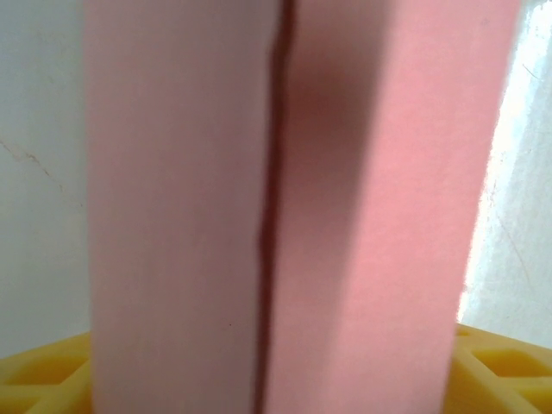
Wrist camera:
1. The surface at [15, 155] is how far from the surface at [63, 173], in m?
The actual distance between the surface at [63, 173] and the surface at [15, 155] is close to 0.025 m.
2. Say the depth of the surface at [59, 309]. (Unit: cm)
Relative to the camera, the surface at [59, 309] sits at a depth of 17.0 cm.
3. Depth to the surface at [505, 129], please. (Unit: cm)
From where the picture was taken, the surface at [505, 129] is about 13.3 cm away.
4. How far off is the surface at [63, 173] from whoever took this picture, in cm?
The z-distance from the camera to the surface at [63, 173] is 15.6 cm.
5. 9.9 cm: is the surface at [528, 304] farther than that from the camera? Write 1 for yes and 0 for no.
1
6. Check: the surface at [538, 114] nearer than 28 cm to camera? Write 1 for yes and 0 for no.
1
